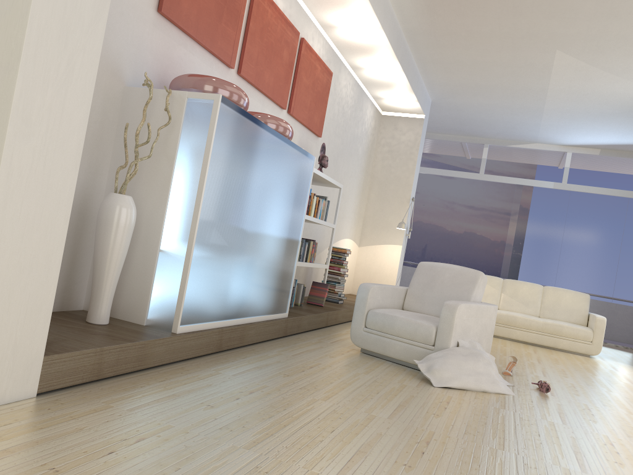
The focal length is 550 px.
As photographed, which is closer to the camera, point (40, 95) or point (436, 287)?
point (40, 95)

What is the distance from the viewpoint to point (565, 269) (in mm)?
10393

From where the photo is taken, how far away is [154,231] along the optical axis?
322 centimetres

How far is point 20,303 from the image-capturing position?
6.71 feet

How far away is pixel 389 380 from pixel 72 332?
6.59ft

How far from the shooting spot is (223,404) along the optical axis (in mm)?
2522

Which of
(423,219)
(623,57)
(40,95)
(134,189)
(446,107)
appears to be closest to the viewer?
(40,95)

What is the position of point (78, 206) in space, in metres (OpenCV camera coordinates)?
(-1.38, -0.18, 3.18)

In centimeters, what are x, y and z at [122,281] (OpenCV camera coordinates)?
(-115, 26, 327)

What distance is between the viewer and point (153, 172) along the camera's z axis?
3256mm

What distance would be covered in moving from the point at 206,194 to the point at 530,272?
8.86m

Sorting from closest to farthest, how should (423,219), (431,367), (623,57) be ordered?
(431,367) < (623,57) < (423,219)

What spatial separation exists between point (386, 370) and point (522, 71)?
5054mm

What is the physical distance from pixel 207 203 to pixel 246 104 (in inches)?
32.4

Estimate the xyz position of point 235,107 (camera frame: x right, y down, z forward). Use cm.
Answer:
(-49, -79, 334)

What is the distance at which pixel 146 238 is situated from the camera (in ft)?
10.6

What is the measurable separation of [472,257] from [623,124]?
28.1ft

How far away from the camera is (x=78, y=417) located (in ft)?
6.74

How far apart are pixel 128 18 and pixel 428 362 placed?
3004 millimetres

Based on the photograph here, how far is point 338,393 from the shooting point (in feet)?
10.1

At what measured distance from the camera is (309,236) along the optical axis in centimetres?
682

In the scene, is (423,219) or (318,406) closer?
(318,406)

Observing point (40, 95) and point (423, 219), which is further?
point (423, 219)
